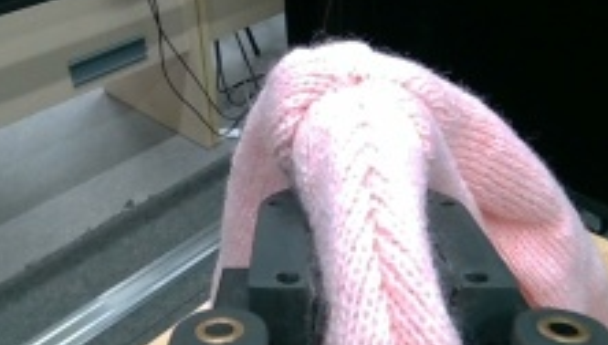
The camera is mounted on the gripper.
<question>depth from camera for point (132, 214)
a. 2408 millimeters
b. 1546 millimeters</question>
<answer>b. 1546 millimeters</answer>
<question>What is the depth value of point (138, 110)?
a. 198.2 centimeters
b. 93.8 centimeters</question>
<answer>a. 198.2 centimeters</answer>
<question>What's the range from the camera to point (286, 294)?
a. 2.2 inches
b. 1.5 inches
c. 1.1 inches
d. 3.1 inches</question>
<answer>d. 3.1 inches</answer>
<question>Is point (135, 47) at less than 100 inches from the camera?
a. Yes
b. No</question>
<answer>a. Yes</answer>
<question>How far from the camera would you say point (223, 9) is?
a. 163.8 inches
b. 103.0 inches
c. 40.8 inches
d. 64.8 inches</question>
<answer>d. 64.8 inches</answer>
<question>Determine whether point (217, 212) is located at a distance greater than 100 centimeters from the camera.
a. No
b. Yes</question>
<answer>b. Yes</answer>
